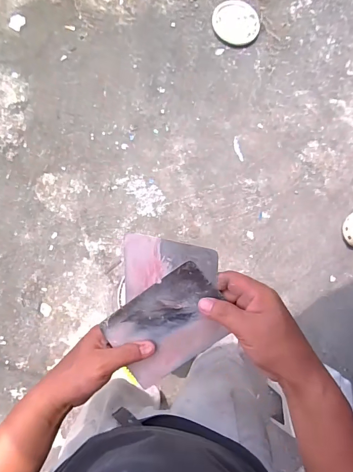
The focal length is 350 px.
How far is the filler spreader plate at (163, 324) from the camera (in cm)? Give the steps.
Edges: (107, 344), (204, 276)
True size ≈ 13.2 cm
Apparent size = √((204 − 107)² + (344 − 276)²) = 118 px
Distance = focal length × true size / apparent size = 350 × 13.2 / 118 = 39.2 cm
